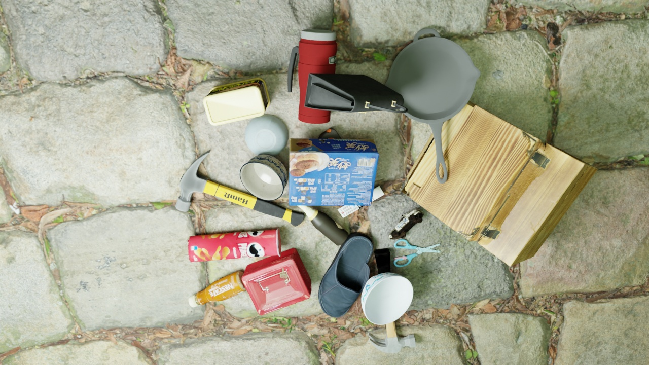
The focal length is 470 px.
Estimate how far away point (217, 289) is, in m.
1.228
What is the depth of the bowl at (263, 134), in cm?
112.0
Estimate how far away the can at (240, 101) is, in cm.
105.4
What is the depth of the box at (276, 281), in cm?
124.2
